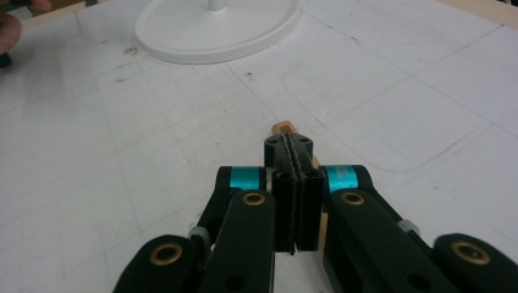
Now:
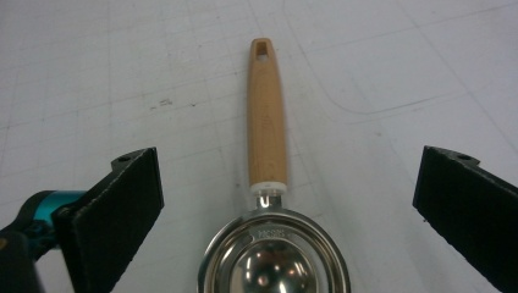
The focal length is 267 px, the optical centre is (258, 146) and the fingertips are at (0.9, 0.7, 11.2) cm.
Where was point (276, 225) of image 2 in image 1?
out of view
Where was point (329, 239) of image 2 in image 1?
out of view
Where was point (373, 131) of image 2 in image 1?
[428, 186]
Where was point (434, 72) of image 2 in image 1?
[451, 113]
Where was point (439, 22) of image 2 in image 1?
[428, 67]
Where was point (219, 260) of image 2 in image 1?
out of view
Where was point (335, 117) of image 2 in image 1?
[385, 182]
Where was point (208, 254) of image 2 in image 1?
out of view
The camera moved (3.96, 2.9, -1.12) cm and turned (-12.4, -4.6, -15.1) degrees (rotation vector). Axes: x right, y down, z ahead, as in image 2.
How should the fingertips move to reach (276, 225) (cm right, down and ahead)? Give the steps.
Match in image 1: out of view, so can't triangulate
Depth ≈ 13.9 cm
Right of the camera = (x - centre x) * depth / focal length = (276 - 258) * 13.9 / 267 = 0.9 cm
Down from the camera = (y - centre y) * depth / focal length = (225 - 146) * 13.9 / 267 = 4.1 cm
Offset = (right, down, depth) - fingertips = (0.9, 4.1, 13.9) - (0.9, 0.7, 11.2) = (0.0, 3.4, 2.7) cm
If I closed now, would that point be between the fingertips? no
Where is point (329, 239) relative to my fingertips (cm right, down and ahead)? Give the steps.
Match in image 1: out of view, so can't triangulate
Depth ≈ 13.4 cm
Right of the camera = (x - centre x) * depth / focal length = (329 - 258) * 13.4 / 267 = 3.6 cm
Down from the camera = (y - centre y) * depth / focal length = (239 - 146) * 13.4 / 267 = 4.7 cm
Offset = (right, down, depth) - fingertips = (3.6, 4.7, 13.4) - (0.9, 0.7, 11.2) = (2.7, 4.0, 2.2) cm
If I closed now, would that point be between the fingertips? no
